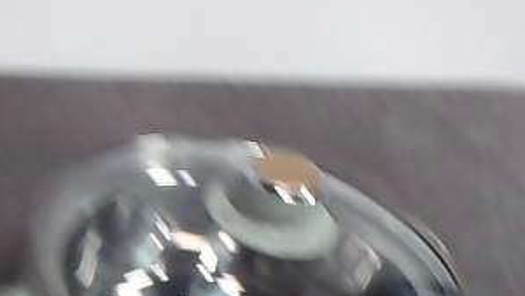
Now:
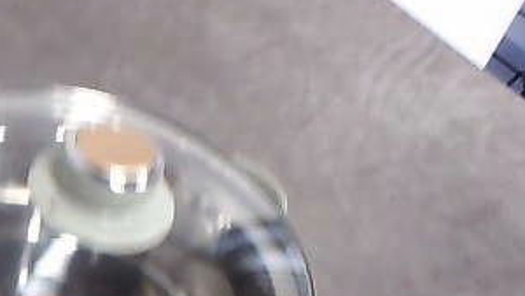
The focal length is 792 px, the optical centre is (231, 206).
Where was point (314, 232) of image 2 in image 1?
out of view
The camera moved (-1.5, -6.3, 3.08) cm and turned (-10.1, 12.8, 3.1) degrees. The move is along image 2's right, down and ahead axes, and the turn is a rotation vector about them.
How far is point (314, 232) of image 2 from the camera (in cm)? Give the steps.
Same point in image 1: out of view, so can't triangulate
Depth ≈ 68.9 cm
